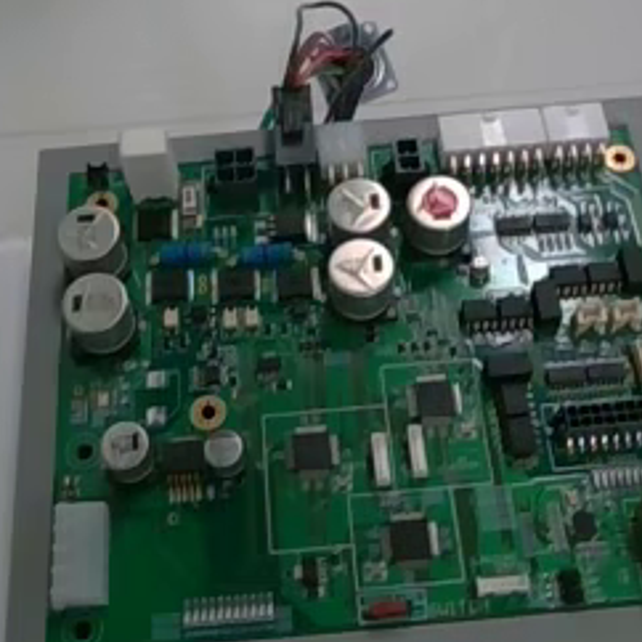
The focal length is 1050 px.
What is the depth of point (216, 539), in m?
0.26
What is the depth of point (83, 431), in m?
0.28
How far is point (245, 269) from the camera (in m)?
0.30
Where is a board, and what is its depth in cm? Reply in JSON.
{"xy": [401, 465], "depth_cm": 26.8}
